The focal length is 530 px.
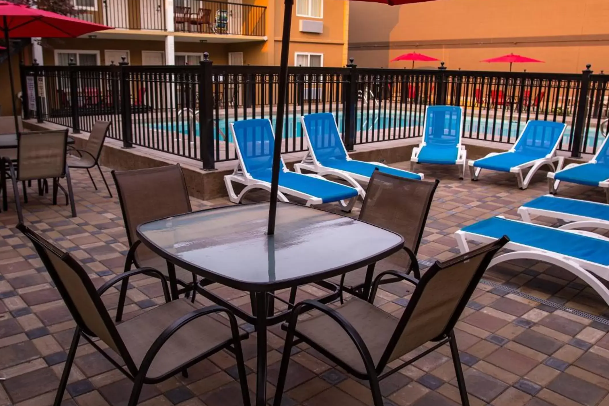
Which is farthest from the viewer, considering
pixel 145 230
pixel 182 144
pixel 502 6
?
pixel 502 6

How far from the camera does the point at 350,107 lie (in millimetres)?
8311

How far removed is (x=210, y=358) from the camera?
2976mm

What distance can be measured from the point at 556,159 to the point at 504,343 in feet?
17.8

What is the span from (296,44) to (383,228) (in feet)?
63.7

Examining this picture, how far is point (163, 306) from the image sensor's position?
104 inches

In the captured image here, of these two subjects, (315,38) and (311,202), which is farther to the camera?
(315,38)

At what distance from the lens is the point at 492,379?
112 inches

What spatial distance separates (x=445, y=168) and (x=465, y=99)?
4.26 ft

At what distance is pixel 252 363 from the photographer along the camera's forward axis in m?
2.95

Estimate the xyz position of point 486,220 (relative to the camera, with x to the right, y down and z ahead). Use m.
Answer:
(1.53, 0.15, 4.53)

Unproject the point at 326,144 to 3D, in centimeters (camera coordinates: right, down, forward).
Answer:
(29, -78, 715)

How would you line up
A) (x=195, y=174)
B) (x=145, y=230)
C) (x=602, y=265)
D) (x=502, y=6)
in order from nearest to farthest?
(x=145, y=230) < (x=602, y=265) < (x=195, y=174) < (x=502, y=6)

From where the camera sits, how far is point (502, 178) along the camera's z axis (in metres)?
8.26

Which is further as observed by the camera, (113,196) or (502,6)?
(502,6)

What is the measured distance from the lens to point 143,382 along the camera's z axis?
198cm

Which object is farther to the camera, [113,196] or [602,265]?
[113,196]

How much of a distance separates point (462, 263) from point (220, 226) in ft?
4.83

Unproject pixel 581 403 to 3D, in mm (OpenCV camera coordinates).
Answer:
(1363, 988, 2680)

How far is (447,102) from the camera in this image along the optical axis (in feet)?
43.0

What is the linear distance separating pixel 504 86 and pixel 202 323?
8018 mm

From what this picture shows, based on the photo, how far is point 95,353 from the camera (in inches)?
118

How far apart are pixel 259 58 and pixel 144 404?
19.6 m
